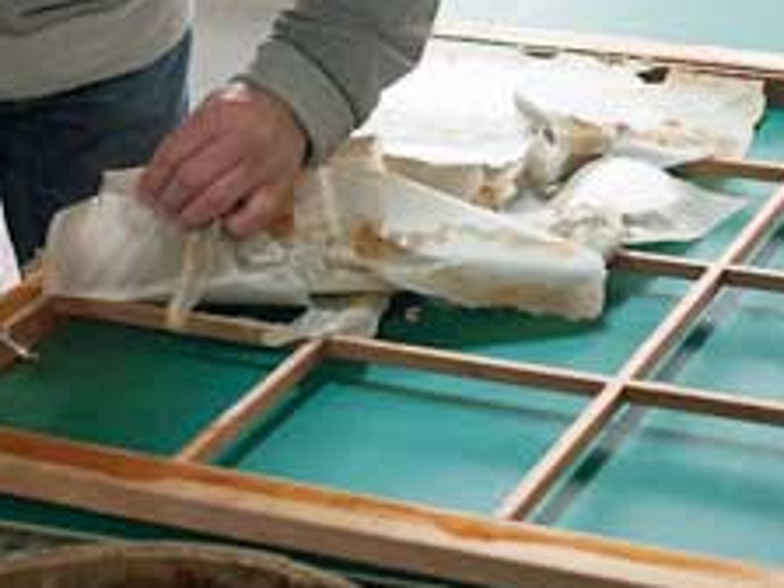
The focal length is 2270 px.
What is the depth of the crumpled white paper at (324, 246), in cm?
158.1
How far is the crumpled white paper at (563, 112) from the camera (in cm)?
185.3
